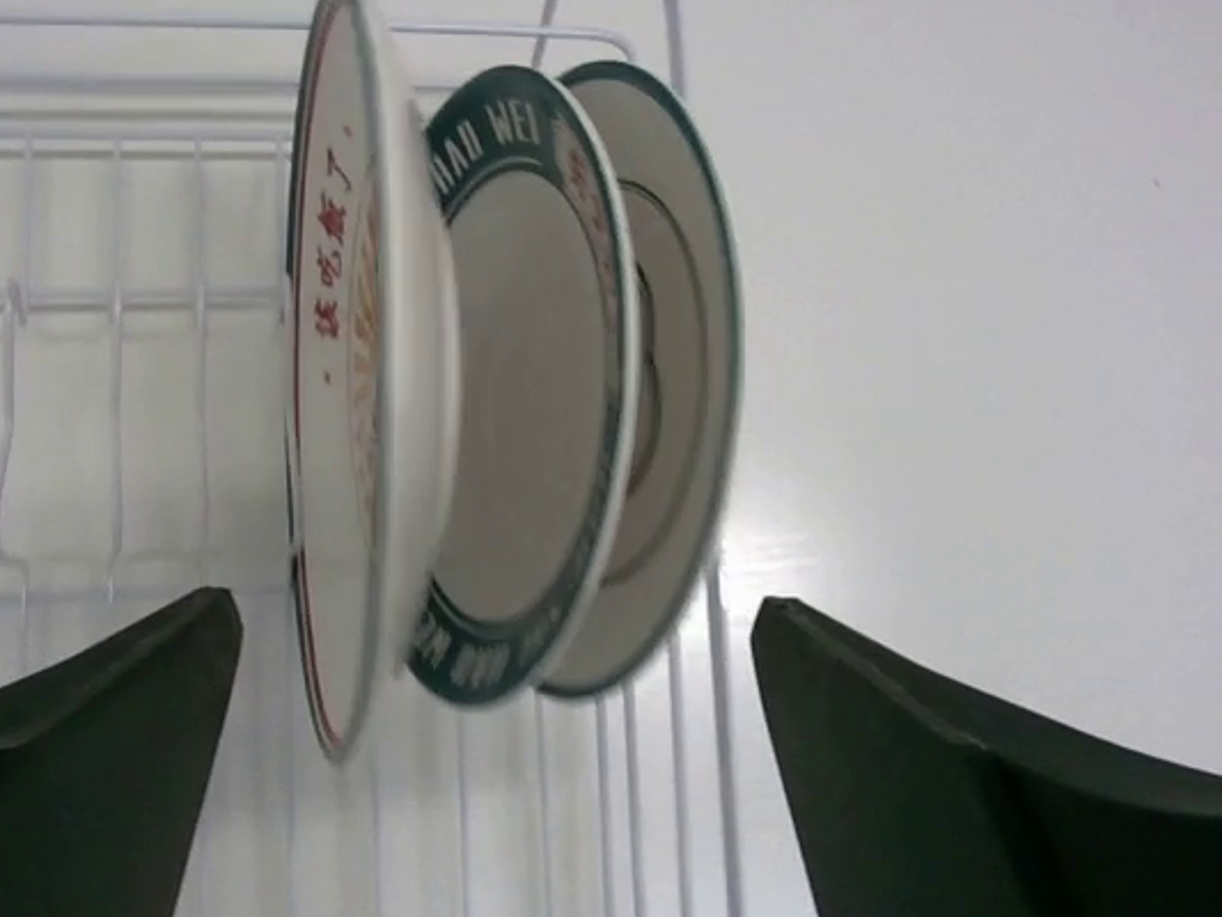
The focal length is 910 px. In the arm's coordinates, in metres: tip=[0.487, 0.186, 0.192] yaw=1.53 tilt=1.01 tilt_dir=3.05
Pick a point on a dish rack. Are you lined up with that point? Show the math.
Dish rack: at (33, 28)
Where the gripper would land, going straight down: (458, 622)
Offset right in the image ≈ -0.169 m
Offset up in the image ≈ 0.236 m
Image right, in the arm's axes = (cos(yaw), sin(yaw)) = (cos(1.53), sin(1.53)) = (0.041, 0.999)
Image up, in the arm's axes = (-sin(yaw), cos(yaw)) = (-0.999, 0.041)
Move = offset right · image right + offset up · image up = -0.169 · (0.041, 0.999) + 0.236 · (-0.999, 0.041) = (-0.243, -0.159) m
New position = tip + move = (0.487, 0.186) + (-0.243, -0.159) = (0.244, 0.027) m
Distance to move = √((-0.243)² + (-0.159)²) = 0.290 m
Lined up (within 0.02 m)? 0.290 ≥ 0.02, so no
